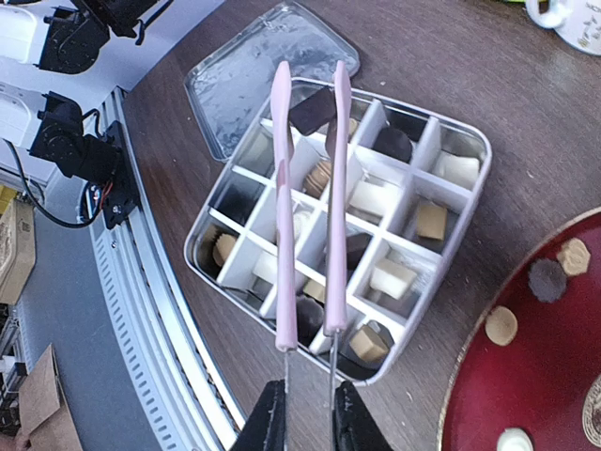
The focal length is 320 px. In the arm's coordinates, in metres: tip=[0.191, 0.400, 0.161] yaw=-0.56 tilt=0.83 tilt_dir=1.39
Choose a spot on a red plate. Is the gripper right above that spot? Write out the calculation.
Red plate: at (532, 384)
Spot straight below the gripper: (381, 357)
Error right in the image: about 0.111 m
Error up in the image: about -0.036 m
Image right, in the arm's axes = (cos(yaw), sin(yaw)) = (cos(-0.56), sin(-0.56)) = (0.847, -0.531)
Image up, in the arm's axes = (-sin(yaw), cos(yaw)) = (0.531, 0.847)
Move = error right * image right + error up * image up = 0.111 * (0.847, -0.531) + (-0.036) * (0.531, 0.847) = (0.075, -0.089) m
Target = tip + move = (0.191, 0.400) + (0.075, -0.089) = (0.266, 0.311) m
Length of the move = sqrt(0.075^2 + (-0.089)^2) = 0.116 m
Lined up (within 0.02 m)? 0.116 >= 0.02, so no
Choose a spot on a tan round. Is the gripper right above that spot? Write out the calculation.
Tan round: at (501, 321)
Spot straight below the gripper: (381, 357)
Error right in the image: about 0.085 m
Error up in the image: about 0.015 m
Image right, in the arm's axes = (cos(yaw), sin(yaw)) = (cos(-0.56), sin(-0.56)) = (0.847, -0.531)
Image up, in the arm's axes = (-sin(yaw), cos(yaw)) = (0.531, 0.847)
Move = error right * image right + error up * image up = 0.085 * (0.847, -0.531) + 0.015 * (0.531, 0.847) = (0.080, -0.032) m
Target = tip + move = (0.191, 0.400) + (0.080, -0.032) = (0.271, 0.368) m
Length of the move = sqrt(0.080^2 + (-0.032)^2) = 0.086 m
Lined up (within 0.02 m)? 0.086 >= 0.02, so no
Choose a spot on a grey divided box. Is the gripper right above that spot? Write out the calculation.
Grey divided box: at (238, 209)
Spot straight below the gripper: (381, 357)
Error right in the image: about -0.118 m
Error up in the image: about 0.129 m
Image right, in the arm's axes = (cos(yaw), sin(yaw)) = (cos(-0.56), sin(-0.56)) = (0.847, -0.531)
Image up, in the arm's axes = (-sin(yaw), cos(yaw)) = (0.531, 0.847)
Move = error right * image right + error up * image up = -0.118 * (0.847, -0.531) + 0.129 * (0.531, 0.847) = (-0.031, 0.172) m
Target = tip + move = (0.191, 0.400) + (-0.031, 0.172) = (0.160, 0.572) m
Length of the move = sqrt((-0.031)^2 + 0.172^2) = 0.175 m
Lined up (within 0.02 m)? 0.175 >= 0.02, so no
